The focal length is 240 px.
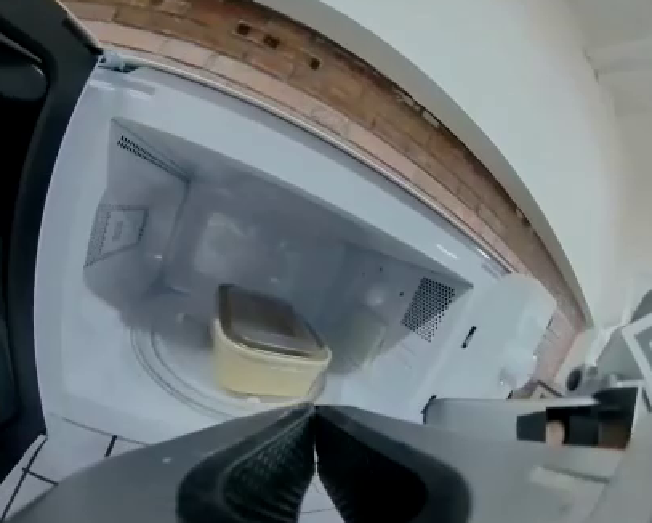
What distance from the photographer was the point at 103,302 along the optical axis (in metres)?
0.18

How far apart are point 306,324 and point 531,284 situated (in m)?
0.23

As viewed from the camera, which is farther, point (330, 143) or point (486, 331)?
point (486, 331)

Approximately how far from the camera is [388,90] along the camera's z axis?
0.61 meters

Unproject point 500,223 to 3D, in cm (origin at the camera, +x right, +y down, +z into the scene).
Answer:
(69.8, -16.2, 87.0)

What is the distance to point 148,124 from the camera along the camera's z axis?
9.6 centimetres

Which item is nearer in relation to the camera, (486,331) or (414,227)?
(414,227)

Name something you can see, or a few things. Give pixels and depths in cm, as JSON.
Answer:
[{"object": "food container", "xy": [266, 344], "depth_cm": 19.6}]

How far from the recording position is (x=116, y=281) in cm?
20.7

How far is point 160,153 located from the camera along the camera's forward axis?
17.1 centimetres

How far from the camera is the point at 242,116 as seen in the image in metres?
0.11

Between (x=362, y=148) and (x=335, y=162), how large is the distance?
54.9cm

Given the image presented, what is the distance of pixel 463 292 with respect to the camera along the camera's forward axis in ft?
0.67

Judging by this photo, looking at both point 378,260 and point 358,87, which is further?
point 358,87

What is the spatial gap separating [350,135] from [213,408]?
0.64 meters

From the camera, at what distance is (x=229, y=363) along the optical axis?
17.9 centimetres

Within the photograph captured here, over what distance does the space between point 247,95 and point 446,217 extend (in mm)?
146

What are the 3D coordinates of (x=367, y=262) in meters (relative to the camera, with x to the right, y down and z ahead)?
(0.063, 0.001, 0.363)
